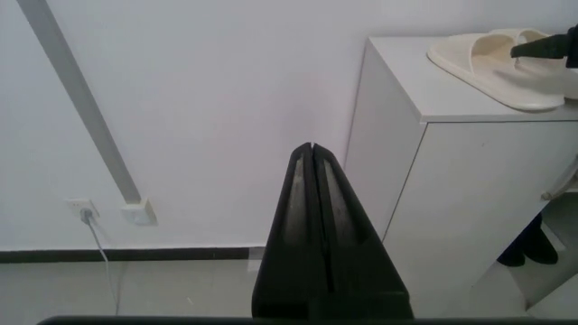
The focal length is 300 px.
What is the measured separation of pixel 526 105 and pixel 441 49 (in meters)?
0.139

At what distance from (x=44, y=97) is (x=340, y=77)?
54.0cm

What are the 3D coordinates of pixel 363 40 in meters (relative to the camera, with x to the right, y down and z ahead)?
(0.129, -0.215, 0.490)

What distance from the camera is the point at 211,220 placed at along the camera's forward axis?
2.540ft

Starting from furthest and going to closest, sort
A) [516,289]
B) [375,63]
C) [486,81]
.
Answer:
[516,289] → [375,63] → [486,81]

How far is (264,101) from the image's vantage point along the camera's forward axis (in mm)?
555

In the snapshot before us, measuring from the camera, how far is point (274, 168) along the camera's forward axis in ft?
2.174

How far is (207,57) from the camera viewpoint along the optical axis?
0.496 m

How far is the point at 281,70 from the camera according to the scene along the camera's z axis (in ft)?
1.698

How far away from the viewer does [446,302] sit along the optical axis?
2.121 ft

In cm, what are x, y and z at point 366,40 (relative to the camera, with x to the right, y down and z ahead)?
(13.4, -21.4, 48.9)

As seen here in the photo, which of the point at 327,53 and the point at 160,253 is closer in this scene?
the point at 327,53

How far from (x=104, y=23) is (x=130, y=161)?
0.284 meters

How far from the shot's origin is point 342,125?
0.593m

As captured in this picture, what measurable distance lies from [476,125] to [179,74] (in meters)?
0.457

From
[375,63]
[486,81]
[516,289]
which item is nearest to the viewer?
[486,81]

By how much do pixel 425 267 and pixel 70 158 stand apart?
0.742 m

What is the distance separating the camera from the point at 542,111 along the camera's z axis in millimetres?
300

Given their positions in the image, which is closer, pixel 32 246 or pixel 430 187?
pixel 430 187

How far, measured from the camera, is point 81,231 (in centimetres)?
78.3

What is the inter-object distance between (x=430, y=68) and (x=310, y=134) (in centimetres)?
27.4

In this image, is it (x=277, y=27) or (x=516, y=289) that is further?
(x=516, y=289)

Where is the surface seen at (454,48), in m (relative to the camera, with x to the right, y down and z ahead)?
(0.213, -0.151, 0.366)
